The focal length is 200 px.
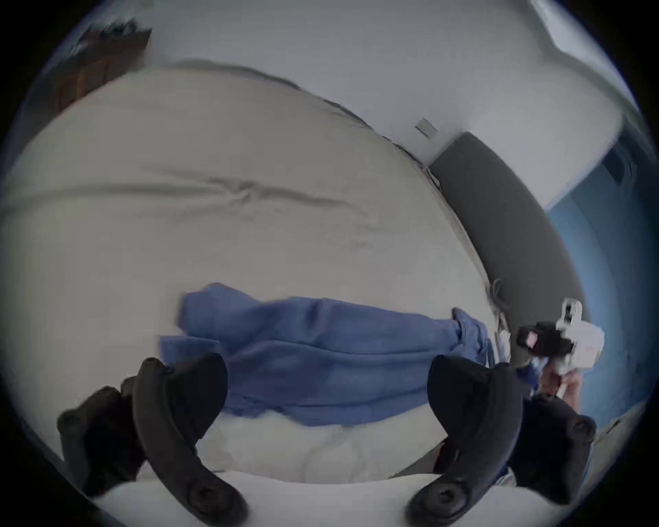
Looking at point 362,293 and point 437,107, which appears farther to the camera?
point 437,107

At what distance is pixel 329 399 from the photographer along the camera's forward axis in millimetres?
170

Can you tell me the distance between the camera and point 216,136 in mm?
274

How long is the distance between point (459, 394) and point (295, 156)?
1.445ft

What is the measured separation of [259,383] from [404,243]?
1.314 feet

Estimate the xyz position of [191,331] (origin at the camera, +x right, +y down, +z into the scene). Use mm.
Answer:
(-120, 59, 136)

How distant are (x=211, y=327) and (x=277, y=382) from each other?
7.7 centimetres

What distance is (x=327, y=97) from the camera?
0.899m

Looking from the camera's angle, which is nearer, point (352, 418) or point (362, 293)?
point (352, 418)

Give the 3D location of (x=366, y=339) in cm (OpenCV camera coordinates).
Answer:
(4.5, 9.3, 22.6)

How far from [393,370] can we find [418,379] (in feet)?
0.187

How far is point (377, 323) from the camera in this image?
9.68 inches

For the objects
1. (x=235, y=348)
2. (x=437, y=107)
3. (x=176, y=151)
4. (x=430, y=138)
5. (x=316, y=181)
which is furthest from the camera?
(x=430, y=138)

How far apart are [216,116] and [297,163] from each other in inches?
9.32

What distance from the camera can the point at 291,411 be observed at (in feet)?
0.488

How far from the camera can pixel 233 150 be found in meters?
0.281

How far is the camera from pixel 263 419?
13.4cm

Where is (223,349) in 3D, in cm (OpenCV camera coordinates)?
(-9.3, 7.6, 14.5)

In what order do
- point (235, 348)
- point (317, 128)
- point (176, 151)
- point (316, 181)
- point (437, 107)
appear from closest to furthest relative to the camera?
point (235, 348), point (176, 151), point (316, 181), point (317, 128), point (437, 107)

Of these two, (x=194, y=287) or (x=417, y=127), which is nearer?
(x=194, y=287)

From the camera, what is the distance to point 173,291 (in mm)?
142

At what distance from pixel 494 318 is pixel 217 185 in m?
1.048

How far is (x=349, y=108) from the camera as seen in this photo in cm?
97.2
